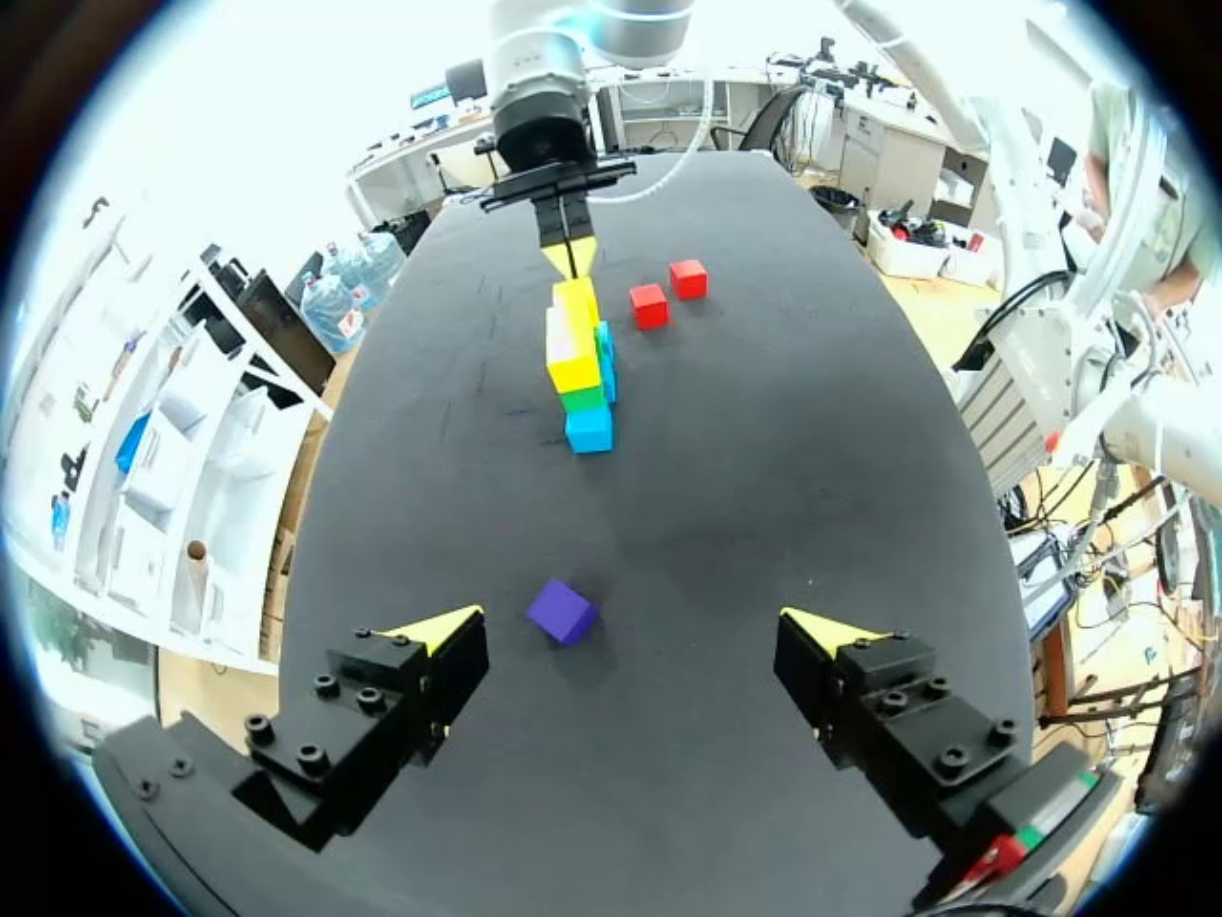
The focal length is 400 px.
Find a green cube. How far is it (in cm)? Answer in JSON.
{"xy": [583, 400], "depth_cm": 28.5}
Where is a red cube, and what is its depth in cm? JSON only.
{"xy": [652, 310], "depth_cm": 36.0}
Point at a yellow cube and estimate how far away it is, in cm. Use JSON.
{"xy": [569, 348], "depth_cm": 25.6}
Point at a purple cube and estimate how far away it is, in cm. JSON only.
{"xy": [562, 612], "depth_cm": 23.6}
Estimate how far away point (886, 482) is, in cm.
27.3
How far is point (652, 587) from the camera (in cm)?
26.4
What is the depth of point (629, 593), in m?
0.264
